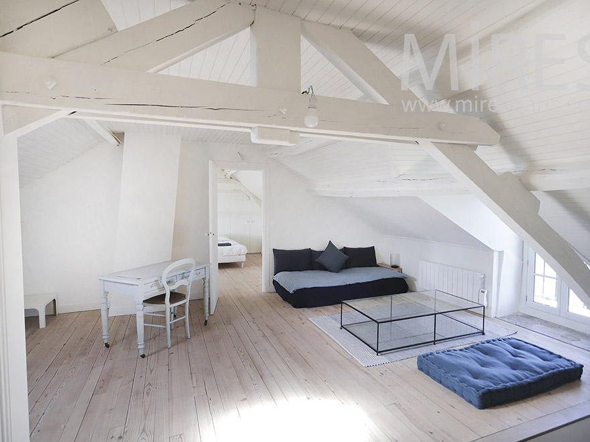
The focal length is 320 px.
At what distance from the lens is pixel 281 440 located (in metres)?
2.09

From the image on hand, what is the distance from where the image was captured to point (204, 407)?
2431 millimetres

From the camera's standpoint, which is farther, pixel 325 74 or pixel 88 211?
pixel 88 211

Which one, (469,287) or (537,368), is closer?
(537,368)

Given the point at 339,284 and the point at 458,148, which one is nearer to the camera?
the point at 458,148

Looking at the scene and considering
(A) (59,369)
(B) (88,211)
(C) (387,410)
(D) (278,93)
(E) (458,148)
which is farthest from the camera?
(B) (88,211)

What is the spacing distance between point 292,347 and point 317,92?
2.53 metres

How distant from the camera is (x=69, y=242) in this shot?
4444mm

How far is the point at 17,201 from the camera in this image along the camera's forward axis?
4.58 feet

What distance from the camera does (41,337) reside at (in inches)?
144

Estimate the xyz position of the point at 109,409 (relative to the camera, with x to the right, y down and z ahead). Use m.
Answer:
(-1.36, 1.39, 2.40)

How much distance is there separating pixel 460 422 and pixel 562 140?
78.8 inches

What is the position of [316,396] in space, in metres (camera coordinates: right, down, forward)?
(0.17, 1.39, 2.57)

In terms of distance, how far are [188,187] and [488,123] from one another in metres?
4.10

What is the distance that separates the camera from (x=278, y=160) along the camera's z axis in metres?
5.47

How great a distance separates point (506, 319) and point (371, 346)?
2.13 metres

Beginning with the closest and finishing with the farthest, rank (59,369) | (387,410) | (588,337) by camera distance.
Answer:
(387,410) < (59,369) < (588,337)

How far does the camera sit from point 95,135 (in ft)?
13.6

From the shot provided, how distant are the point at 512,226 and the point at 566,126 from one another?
2.24 ft

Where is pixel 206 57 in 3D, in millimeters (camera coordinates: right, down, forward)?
(-594, -1101, 2190)

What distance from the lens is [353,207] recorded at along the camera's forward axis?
5.65 meters

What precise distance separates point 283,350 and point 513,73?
9.78ft

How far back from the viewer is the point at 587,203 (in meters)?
2.42
